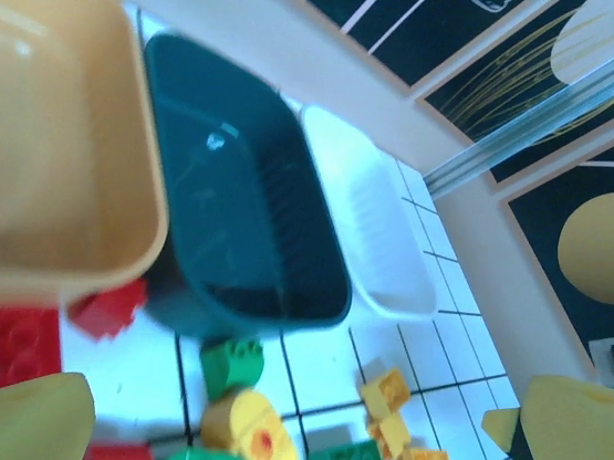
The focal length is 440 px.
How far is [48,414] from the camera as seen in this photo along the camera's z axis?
0.08 metres

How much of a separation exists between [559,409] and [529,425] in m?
0.01

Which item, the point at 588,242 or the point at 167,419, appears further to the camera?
the point at 588,242

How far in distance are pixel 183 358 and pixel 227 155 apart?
20.7cm

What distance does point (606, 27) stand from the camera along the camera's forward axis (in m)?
0.64

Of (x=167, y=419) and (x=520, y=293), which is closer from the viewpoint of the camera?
(x=167, y=419)

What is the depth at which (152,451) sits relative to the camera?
0.24 m

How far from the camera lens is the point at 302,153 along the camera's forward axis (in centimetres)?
41.2

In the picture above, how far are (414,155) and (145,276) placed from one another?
64.7 centimetres

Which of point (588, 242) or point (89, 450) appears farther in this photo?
point (588, 242)

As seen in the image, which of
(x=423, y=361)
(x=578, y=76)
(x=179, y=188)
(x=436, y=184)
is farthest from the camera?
(x=436, y=184)

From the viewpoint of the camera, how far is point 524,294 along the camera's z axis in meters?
0.75

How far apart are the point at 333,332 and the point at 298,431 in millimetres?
111

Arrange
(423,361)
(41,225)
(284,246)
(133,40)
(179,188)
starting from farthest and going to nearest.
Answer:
(423,361) > (284,246) > (179,188) > (133,40) > (41,225)

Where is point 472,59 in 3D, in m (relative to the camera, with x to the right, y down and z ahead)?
(0.237, -0.244, 0.627)

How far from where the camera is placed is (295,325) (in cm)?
28.3

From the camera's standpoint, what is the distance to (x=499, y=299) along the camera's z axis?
2.545 feet

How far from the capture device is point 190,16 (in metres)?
0.46

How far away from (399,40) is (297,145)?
0.25m

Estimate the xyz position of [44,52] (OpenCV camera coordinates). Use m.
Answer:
(-0.191, -0.129, 0.315)

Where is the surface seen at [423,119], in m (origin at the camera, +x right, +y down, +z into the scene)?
(0.191, -0.181, 0.724)

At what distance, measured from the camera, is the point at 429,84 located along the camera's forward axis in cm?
65.1

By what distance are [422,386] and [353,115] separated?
0.40 meters
